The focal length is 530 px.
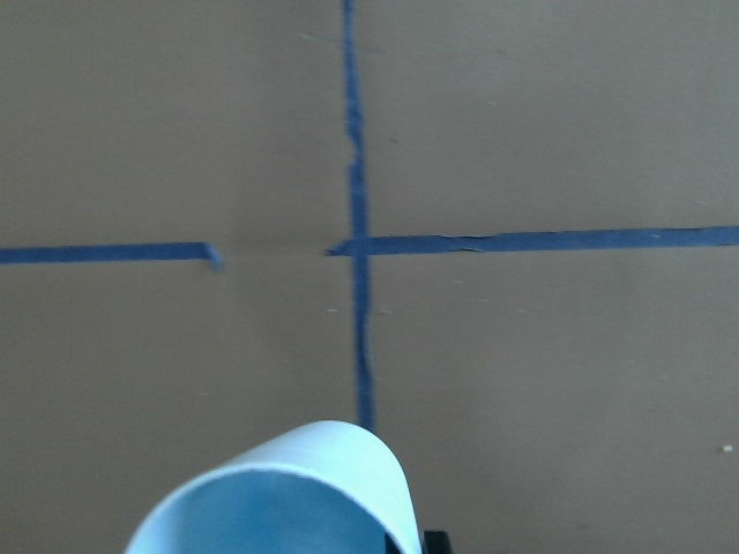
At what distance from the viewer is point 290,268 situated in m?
0.292

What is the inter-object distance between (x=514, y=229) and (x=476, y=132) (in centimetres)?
5.4

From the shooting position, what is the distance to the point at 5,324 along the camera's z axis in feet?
1.038

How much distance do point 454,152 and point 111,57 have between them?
0.201 meters

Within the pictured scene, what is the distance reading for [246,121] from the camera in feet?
0.961

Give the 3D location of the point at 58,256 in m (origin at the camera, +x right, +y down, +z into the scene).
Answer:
(-0.182, -0.011, 0.310)

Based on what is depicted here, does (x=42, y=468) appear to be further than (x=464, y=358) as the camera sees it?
Yes

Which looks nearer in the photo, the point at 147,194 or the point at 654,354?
the point at 654,354

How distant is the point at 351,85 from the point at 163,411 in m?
0.210

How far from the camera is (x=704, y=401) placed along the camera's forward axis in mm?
268

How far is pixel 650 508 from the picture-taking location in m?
0.272

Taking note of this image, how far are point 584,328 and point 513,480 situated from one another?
8.8 cm

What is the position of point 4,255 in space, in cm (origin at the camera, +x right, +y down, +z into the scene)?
(-21.7, -1.2, 31.5)

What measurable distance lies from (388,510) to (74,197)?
0.258m

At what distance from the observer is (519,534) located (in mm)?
281

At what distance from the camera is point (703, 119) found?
264mm

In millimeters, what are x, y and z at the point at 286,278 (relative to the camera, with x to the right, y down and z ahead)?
(-46, 2, 293)

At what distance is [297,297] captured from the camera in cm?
29.2

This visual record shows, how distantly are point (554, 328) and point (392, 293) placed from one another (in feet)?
0.282

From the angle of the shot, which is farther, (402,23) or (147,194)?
(147,194)

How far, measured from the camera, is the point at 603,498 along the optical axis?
0.902 ft
